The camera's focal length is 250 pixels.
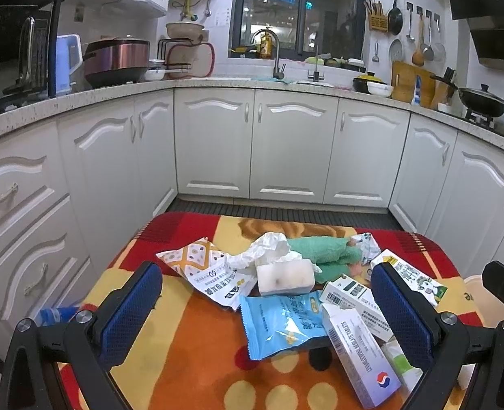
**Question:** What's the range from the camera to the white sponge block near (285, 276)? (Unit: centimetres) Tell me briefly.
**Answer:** Looks like 23.7 cm.

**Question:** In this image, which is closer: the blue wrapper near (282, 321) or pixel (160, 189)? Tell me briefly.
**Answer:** Going with the blue wrapper near (282, 321).

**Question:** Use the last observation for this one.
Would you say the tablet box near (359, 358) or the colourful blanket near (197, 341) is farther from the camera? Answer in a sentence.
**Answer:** The colourful blanket is further away.

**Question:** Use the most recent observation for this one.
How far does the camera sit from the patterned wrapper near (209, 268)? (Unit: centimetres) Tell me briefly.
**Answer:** Somewhere near 32.4 cm.

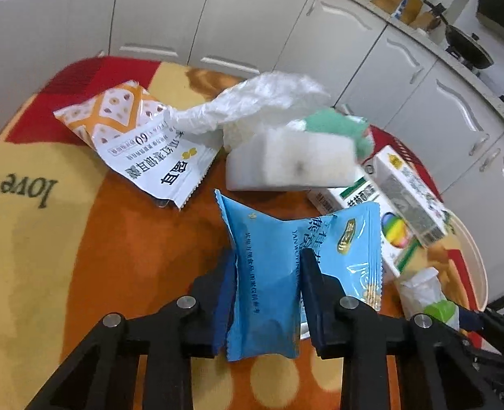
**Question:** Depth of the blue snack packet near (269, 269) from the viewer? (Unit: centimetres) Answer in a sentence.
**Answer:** The blue snack packet near (269, 269) sits about 11.0 cm away.

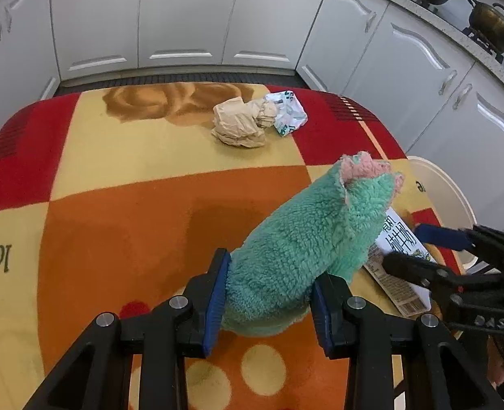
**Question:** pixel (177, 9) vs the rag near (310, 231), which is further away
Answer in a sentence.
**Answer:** That would be pixel (177, 9).

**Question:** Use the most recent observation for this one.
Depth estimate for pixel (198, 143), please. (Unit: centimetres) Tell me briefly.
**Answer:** Approximately 24.0 cm.

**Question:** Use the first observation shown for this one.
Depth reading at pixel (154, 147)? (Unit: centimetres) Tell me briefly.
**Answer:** Depth: 112.1 cm.

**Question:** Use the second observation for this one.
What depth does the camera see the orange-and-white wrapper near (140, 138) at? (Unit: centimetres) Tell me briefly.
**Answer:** Close to 16.8 cm.

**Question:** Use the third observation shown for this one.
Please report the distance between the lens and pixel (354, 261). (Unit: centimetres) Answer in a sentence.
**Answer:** Its depth is about 9.9 cm.

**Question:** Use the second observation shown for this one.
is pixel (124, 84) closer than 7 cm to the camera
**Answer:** No.

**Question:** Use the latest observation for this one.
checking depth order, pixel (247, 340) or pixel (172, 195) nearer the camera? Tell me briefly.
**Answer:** Pixel (247, 340), it seems.

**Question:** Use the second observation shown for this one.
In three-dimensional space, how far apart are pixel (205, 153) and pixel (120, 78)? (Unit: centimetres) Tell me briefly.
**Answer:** 17.0 cm

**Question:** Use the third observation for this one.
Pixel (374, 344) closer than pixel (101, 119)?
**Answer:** Yes.

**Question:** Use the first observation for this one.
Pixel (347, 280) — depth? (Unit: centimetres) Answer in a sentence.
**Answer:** That's 29.2 cm.

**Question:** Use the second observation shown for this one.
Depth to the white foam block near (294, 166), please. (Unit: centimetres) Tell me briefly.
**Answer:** About 11.9 cm from the camera.

